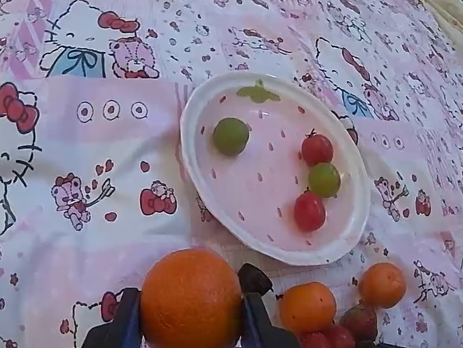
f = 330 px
[request] A caption banner slides in from one edge of the photo. From which edge, top or bottom, must it come to cover the red cherry tomato located at 309,211 before the dark fruit located at 359,319?
[reply] Top
[request] Suppose a straight sweep across the picture passes the dark fruit located at 359,319 and then the green grape located at 231,134. Does it end on the left or right side?
[reply] Left
[request] Would swinging the camera right bring the dark fruit located at 359,319 closer to the middle of the image?
[reply] Yes
[request] To drag a cursor across this photo from the red cherry tomato located at 309,211 to the green grape located at 231,134, which way would you move the mouse, left or right?
[reply] Left
